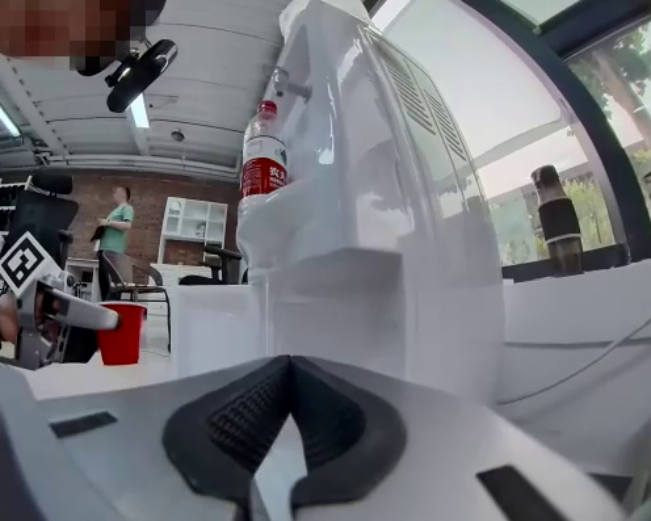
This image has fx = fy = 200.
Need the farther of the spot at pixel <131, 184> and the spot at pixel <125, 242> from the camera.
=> spot at pixel <131, 184>
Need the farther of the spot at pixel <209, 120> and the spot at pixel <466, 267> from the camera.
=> spot at pixel <209, 120>
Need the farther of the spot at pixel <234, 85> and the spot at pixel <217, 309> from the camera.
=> spot at pixel <234, 85>
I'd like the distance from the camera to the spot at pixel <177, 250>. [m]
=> 2.71
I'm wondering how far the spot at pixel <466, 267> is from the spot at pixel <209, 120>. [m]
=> 3.44
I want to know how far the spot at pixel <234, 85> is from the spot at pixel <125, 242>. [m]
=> 2.38
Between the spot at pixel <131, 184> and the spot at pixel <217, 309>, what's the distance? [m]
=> 3.95
